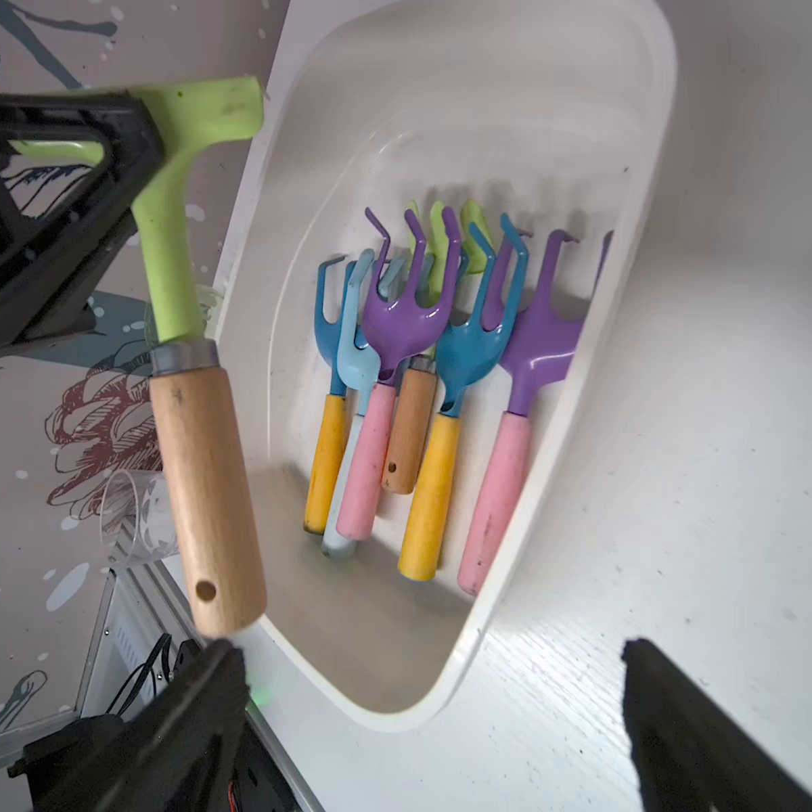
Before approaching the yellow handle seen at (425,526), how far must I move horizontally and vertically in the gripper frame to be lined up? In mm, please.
right 1, down 103
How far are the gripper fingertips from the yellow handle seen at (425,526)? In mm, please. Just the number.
191
